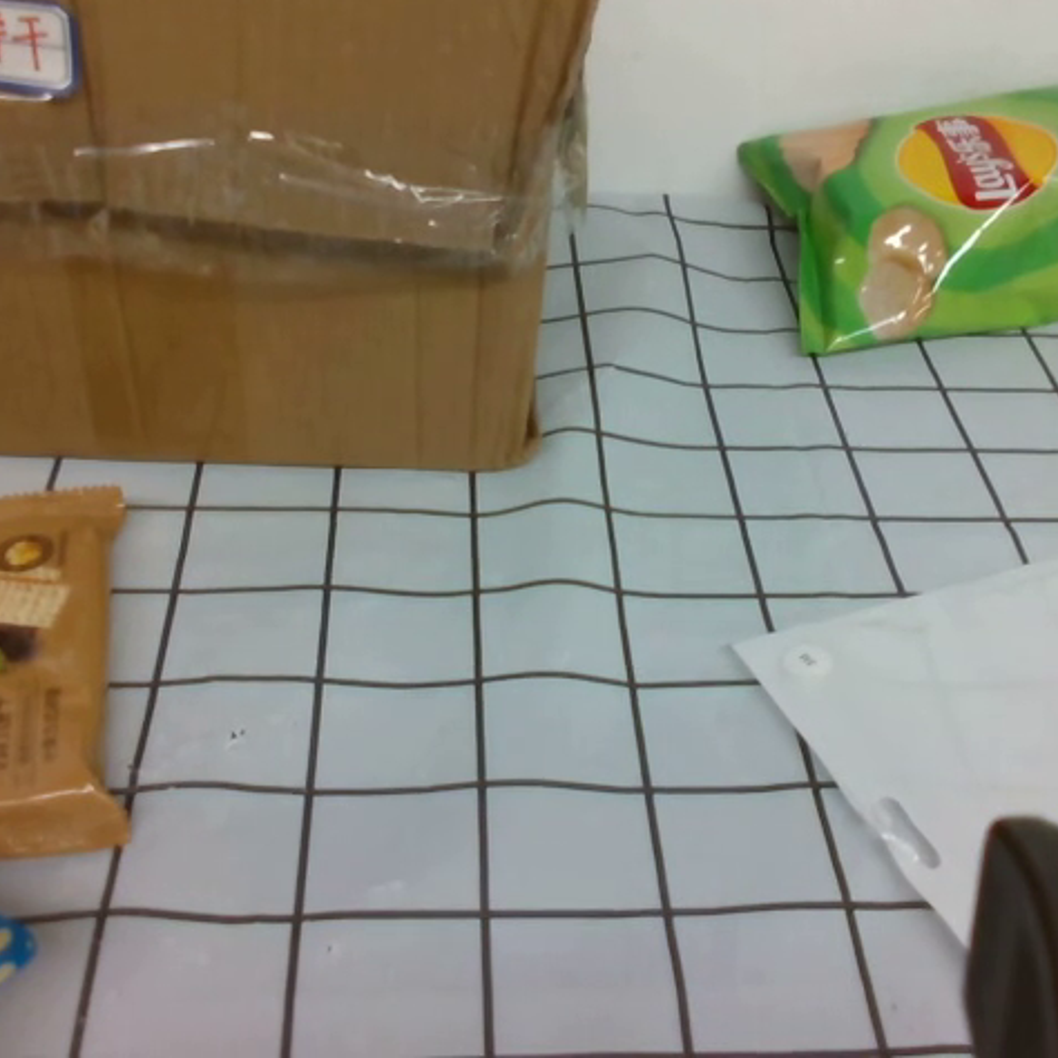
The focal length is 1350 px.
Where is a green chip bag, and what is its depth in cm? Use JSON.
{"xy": [1030, 208], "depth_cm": 54.8}
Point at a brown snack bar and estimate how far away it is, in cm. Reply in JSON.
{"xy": [3, 710], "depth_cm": 37.1}
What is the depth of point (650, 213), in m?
0.62
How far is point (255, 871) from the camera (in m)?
0.36
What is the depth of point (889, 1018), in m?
0.34
